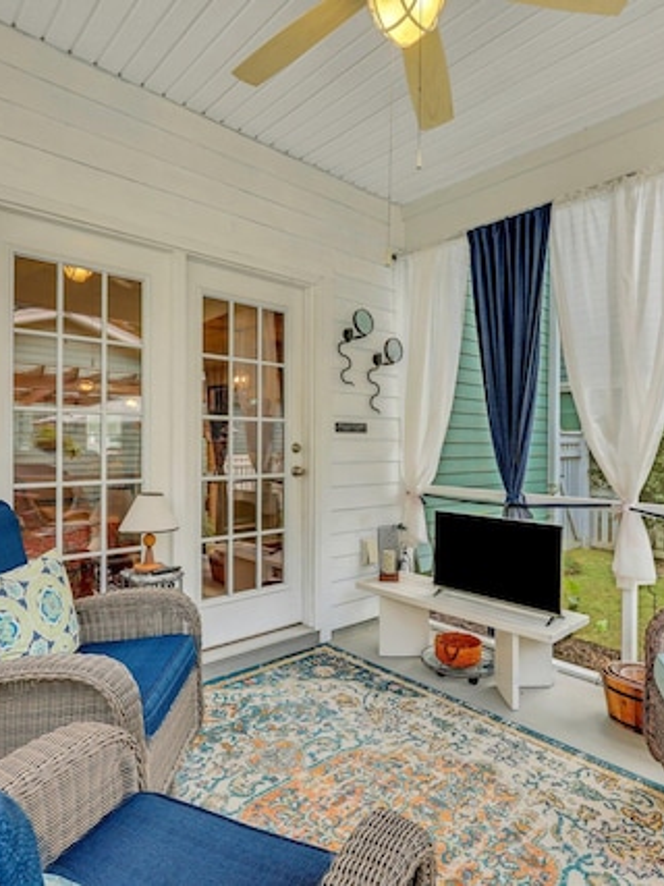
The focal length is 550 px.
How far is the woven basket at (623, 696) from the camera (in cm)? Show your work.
Opposite edges: (623, 661), (623, 726)
Physical size ≈ 29.0 cm
Size in pixels = 726 − 661 = 65 px
Depth = focal length × physical size / size in pixels = 550 × 29.0 / 65 = 245.4 cm
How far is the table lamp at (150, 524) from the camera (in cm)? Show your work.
Opposite edges: (149, 491), (149, 573)
Physical size ≈ 38.6 cm
Size in pixels = 573 − 491 = 82 px
Depth = focal length × physical size / size in pixels = 550 × 38.6 / 82 = 258.9 cm
